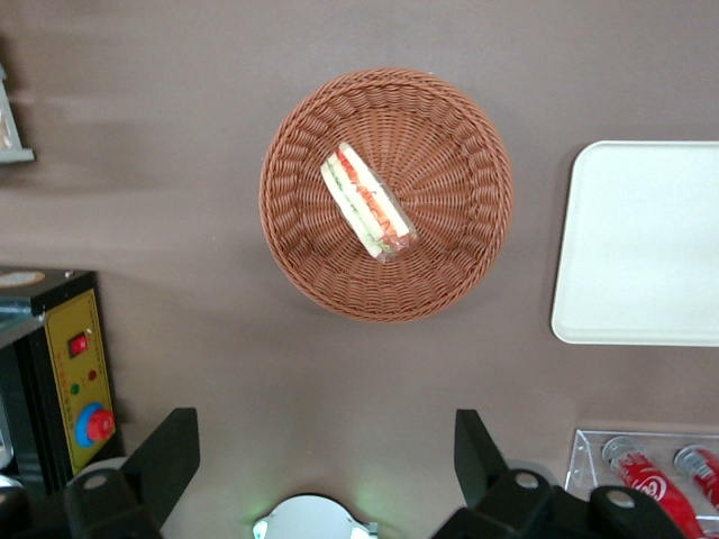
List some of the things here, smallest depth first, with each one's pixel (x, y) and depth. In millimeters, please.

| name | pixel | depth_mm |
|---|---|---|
| wrapped sandwich | [381, 225] | 447 |
| brown wicker basket | [443, 158] | 524 |
| black and yellow machine | [57, 418] | 532 |
| white rectangular tray | [639, 261] | 564 |
| red soda bottle | [622, 454] | 616 |

